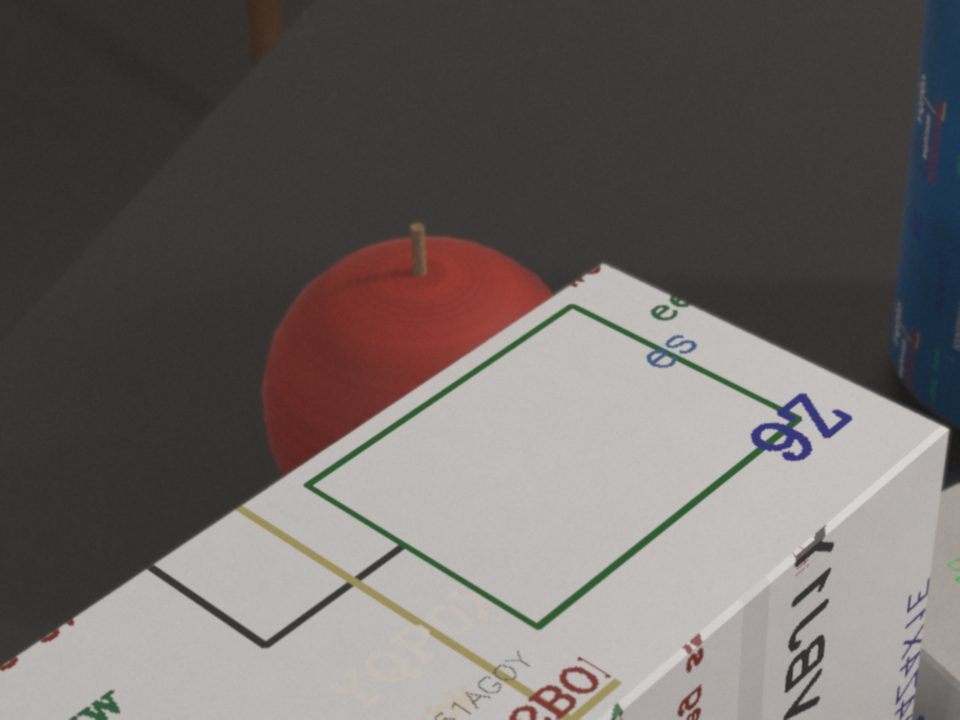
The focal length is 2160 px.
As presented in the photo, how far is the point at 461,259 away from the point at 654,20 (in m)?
0.212

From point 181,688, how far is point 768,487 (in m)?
0.083

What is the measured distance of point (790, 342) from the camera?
1.568 ft

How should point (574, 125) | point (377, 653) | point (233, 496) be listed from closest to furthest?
point (377, 653)
point (233, 496)
point (574, 125)

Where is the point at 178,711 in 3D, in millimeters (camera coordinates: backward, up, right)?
(-260, -42, -36)

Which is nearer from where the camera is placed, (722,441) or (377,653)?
(377,653)

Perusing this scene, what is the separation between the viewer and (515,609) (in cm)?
27.2

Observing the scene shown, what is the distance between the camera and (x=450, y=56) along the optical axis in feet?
1.920

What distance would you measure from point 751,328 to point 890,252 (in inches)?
1.78

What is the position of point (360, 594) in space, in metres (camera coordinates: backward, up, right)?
(-0.275, -0.030, -0.015)

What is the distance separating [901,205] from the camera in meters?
0.520

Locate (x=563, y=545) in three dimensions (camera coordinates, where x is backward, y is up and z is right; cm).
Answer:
(-28.1, -2.4, 1.1)

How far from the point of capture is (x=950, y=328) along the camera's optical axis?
43.5 centimetres

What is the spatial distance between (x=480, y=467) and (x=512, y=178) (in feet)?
0.815

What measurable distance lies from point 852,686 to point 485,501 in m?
0.063

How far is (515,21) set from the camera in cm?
60.0

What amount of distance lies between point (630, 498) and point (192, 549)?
58 millimetres

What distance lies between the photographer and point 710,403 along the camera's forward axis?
0.998ft

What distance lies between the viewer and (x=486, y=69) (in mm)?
579

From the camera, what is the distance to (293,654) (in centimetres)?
26.7

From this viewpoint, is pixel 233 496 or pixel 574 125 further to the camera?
pixel 574 125

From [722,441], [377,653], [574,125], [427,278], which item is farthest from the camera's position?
[574,125]
